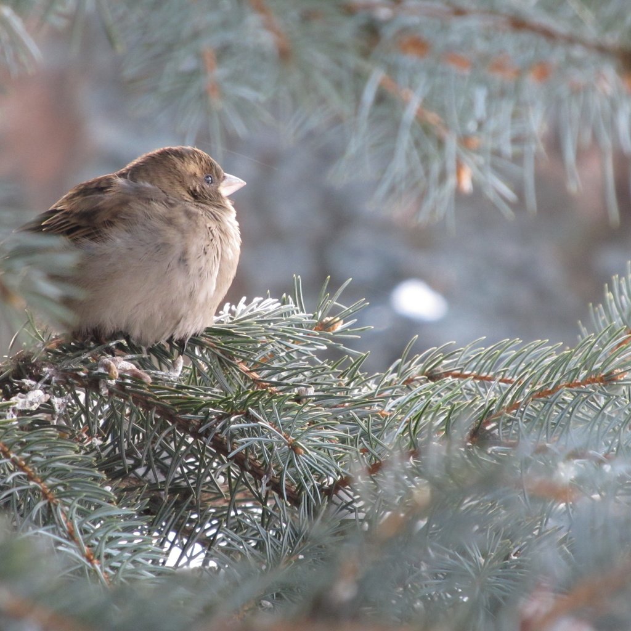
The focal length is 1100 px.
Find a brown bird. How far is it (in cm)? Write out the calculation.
Pixel: (151, 245)
Endpoints: (98, 334), (204, 153)
Apparent size = √((204 − 98)² + (334 − 153)²) = 210 px
Actual size ≈ 8.2 cm
Depth = focal length × actual size / apparent size = 1100 × 8.2 / 210 = 43.0 cm
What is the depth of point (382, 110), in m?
0.46
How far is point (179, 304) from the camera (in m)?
0.40
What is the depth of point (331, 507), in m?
0.32
